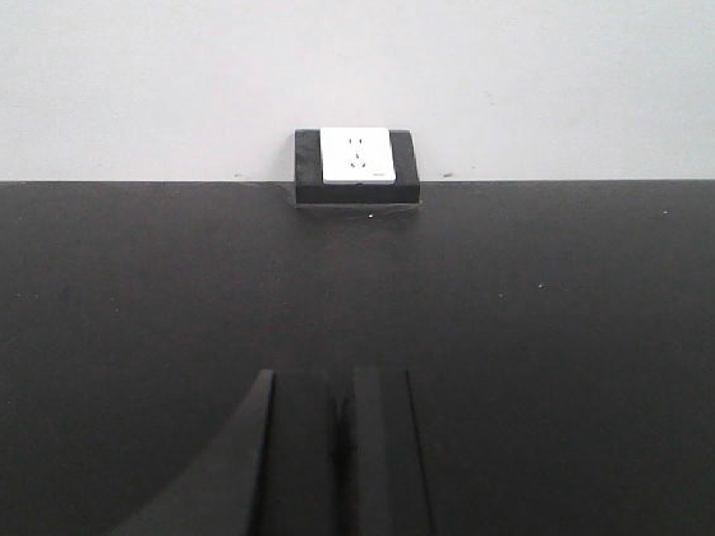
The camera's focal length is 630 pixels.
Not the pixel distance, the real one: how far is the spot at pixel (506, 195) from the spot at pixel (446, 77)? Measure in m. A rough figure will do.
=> About 0.17 metres
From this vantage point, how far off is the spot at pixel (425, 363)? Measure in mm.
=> About 448 millimetres
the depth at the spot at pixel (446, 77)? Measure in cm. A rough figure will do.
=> About 79 centimetres
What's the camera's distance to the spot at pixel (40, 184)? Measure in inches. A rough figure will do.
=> About 30 inches
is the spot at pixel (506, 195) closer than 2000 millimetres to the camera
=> Yes
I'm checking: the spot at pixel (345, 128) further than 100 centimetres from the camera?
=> No
